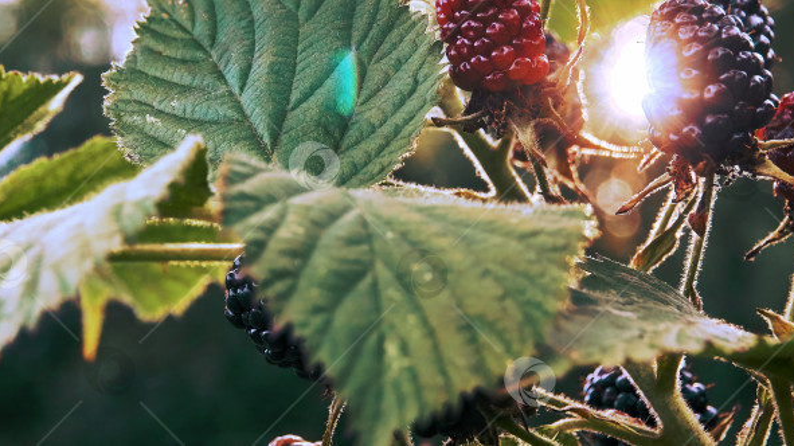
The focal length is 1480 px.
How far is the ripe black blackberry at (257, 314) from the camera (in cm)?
23.7
